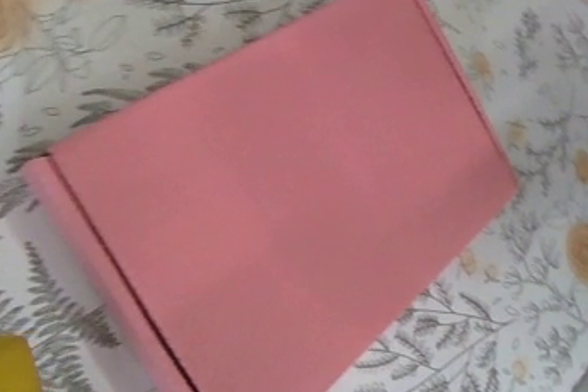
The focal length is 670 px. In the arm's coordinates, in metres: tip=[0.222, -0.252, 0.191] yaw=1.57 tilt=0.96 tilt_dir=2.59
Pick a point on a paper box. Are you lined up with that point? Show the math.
Paper box: pixel (263, 210)
Going straight down, the gripper lands at: (59, 348)
Error right in the picture ≈ 0.063 m
Error up in the picture ≈ 0.050 m
Picture right, in the arm's axes = (cos(yaw), sin(yaw)) = (cos(1.57), sin(1.57)) = (0.001, 1.000)
Picture up, in the arm's axes = (-sin(yaw), cos(yaw)) = (-1.000, 0.001)
Move = error right × picture right + error up × picture up = 0.063 × (0.001, 1.000) + 0.050 × (-1.000, 0.001) = (-0.050, 0.063) m
Target = tip + move = (0.222, -0.252) + (-0.050, 0.063) = (0.172, -0.189) m
Length of the move = √((-0.050)² + 0.063²) = 0.080 m
Lined up (within 0.02 m)? 0.080 ≥ 0.02, so no
